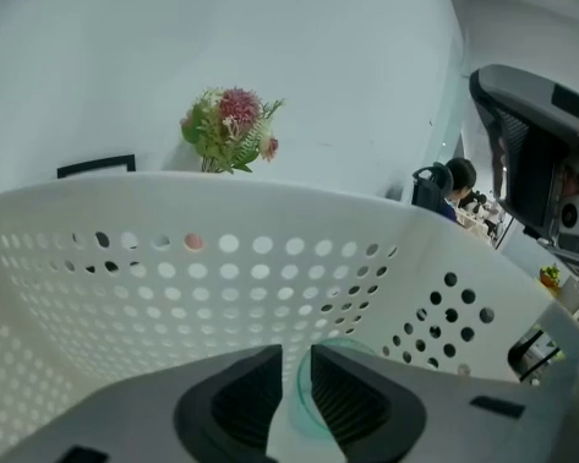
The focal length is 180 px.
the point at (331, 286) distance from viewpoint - 0.110 m.
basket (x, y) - (413, 276)
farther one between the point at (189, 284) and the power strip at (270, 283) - Not in the image.
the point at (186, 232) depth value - 0.088 m.
